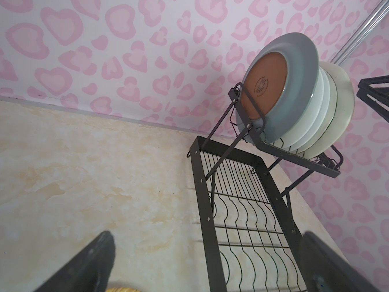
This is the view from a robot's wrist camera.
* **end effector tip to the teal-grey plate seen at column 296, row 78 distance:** 0.315 meters.
